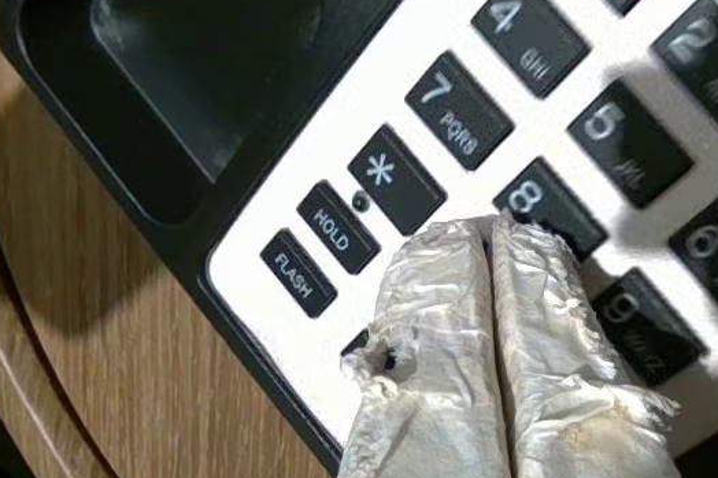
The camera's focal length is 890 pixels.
the keys at pixel column 624, row 134 length: 1.5 centimeters.
distance from camera to the keys at pixel column 624, row 134: 11.6 centimeters.
